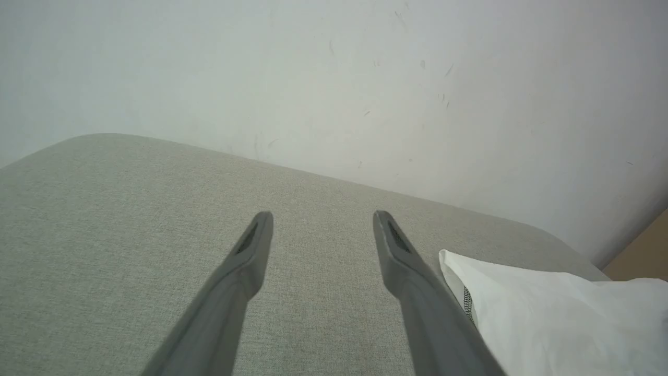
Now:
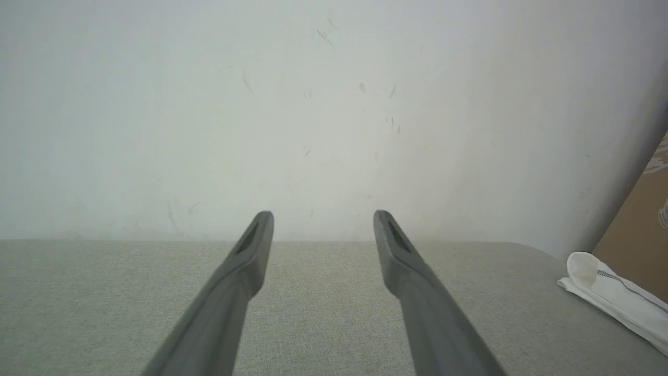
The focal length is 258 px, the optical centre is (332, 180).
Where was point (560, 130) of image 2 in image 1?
[604, 131]
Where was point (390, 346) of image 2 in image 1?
[408, 244]
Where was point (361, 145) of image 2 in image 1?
[411, 114]
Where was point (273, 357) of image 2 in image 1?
[333, 228]
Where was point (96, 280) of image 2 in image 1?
[220, 170]
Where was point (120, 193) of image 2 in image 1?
[225, 122]
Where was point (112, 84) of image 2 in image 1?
[235, 39]
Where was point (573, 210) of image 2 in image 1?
[604, 212]
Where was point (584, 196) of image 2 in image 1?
[619, 201]
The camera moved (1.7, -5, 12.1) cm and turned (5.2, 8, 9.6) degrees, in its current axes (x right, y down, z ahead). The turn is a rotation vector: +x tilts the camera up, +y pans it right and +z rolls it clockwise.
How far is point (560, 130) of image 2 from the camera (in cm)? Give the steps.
In image 1: (604, 131)
Lens distortion: too large to triangulate
Estimated depth ≈ 63.1 cm
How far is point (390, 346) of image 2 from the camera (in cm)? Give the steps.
In image 1: (408, 244)
Lens distortion: small
Without the rotation = (408, 244) rotated by (-5.2, -8, -9.6) degrees = (383, 256)
Shift in y = 256 - 346 = -90 px
Pixels from centre = 256 - 180 = 76 px
Depth = (focal length · move down - pixels from centre · move ahead) / shift = (258 · (-5) - 76 · 12.1) / (-90) = (-1290 - 919.6) / (-90) = -2209.6 / (-90) = 24.6 cm
